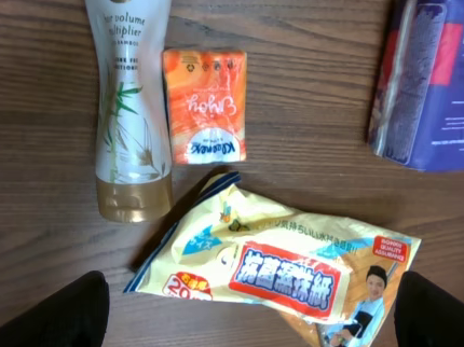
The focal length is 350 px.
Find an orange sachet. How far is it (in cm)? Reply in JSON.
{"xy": [205, 73], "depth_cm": 21.6}
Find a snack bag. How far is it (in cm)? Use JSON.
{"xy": [250, 251], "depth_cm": 27.1}
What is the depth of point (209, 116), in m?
0.226
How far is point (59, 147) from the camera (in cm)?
24.1
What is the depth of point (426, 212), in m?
0.345
